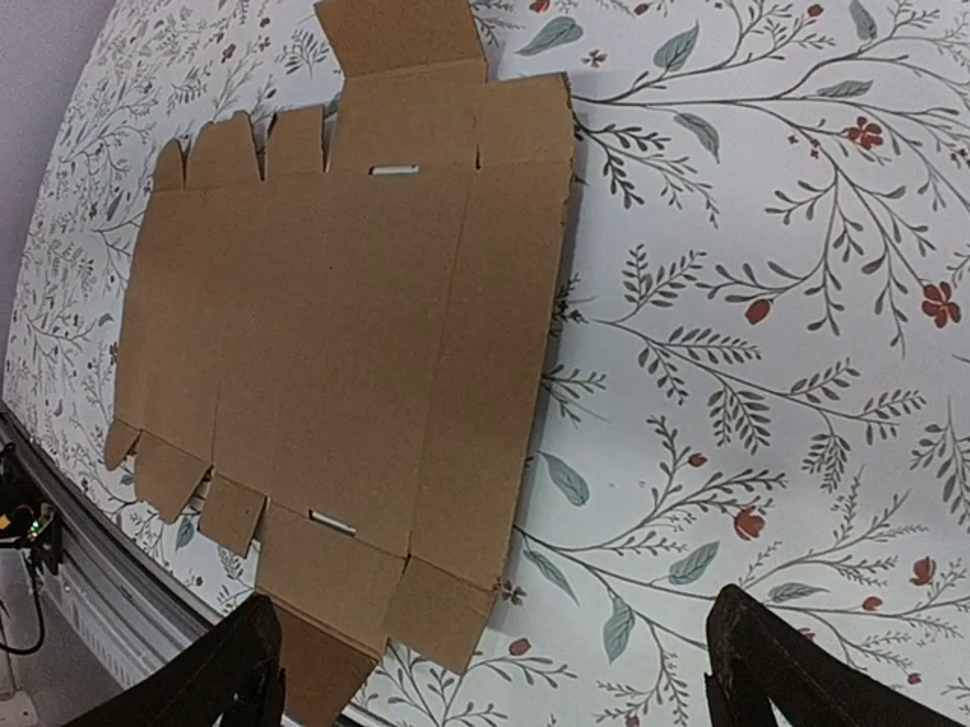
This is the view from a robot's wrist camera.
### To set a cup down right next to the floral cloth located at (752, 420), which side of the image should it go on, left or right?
Right

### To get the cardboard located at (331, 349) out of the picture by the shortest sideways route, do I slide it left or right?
Left

